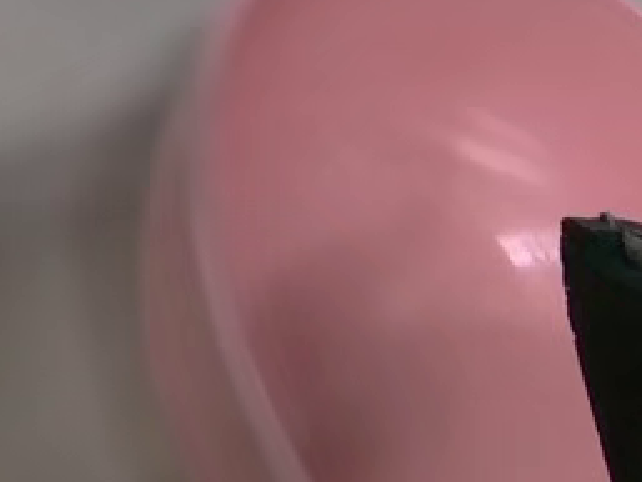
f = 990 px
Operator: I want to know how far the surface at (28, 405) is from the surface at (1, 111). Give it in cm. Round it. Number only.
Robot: 6
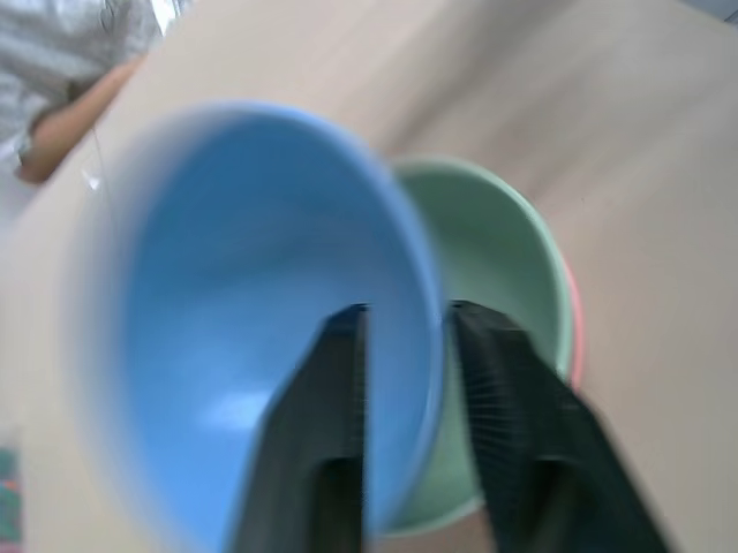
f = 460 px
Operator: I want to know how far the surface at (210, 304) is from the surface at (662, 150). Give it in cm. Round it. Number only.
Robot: 20
